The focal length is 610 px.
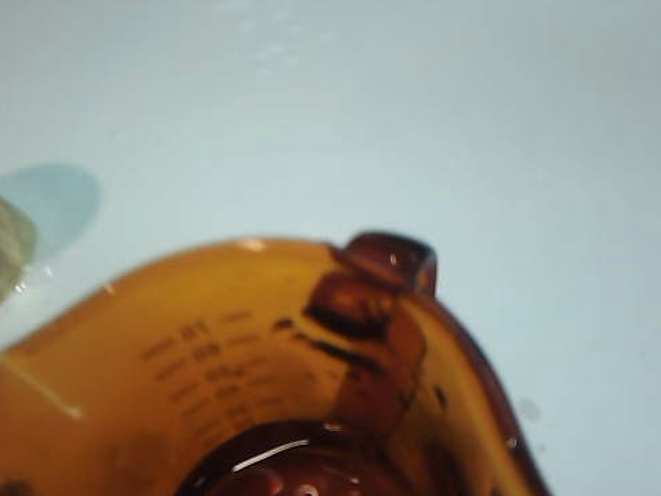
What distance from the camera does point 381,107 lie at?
0.652 ft

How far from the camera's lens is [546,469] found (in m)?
0.118

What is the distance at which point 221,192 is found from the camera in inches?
7.08

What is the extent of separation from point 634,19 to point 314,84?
0.111m

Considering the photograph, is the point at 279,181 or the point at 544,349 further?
the point at 279,181

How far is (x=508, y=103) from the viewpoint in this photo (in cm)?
19.3

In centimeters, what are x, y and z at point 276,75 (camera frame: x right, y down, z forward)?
(-1.9, -6.1, 21.8)

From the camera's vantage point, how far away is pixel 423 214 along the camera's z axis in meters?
0.165

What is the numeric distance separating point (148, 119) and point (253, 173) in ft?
0.167

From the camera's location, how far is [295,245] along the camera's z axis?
162 millimetres

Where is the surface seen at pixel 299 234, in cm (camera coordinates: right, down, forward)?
(-0.8, -0.4, 16.5)

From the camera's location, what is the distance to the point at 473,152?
0.589ft

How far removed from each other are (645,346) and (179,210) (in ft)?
0.402

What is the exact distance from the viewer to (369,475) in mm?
112

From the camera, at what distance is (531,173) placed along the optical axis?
17.1cm

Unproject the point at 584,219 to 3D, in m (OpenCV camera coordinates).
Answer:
(0.064, -0.007, 0.158)

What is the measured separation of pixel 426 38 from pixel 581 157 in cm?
7.9

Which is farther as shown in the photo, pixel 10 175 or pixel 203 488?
pixel 10 175

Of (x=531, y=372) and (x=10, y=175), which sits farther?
(x=10, y=175)

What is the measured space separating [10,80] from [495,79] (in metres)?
0.181

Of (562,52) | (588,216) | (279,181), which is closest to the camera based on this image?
(588,216)

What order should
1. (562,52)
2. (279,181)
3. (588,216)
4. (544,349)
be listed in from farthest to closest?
(562,52) > (279,181) > (588,216) > (544,349)
